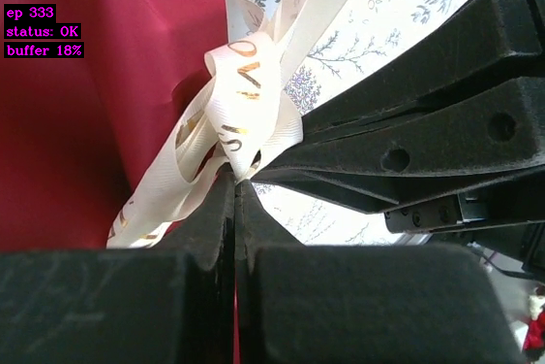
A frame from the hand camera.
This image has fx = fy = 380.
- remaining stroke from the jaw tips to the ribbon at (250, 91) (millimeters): 7
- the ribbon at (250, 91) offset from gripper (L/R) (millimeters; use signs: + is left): -5
